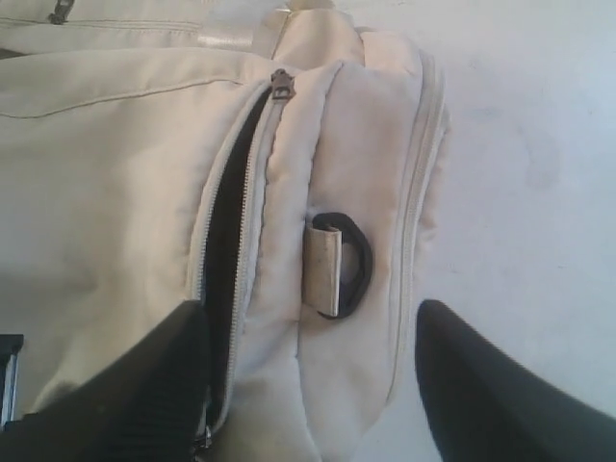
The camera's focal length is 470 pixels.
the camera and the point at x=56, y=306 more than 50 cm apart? No.
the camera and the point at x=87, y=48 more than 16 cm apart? Yes.
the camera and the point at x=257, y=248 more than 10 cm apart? Yes.
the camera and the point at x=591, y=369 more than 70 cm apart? No.
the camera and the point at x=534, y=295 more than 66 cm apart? No.
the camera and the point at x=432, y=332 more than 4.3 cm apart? Yes.
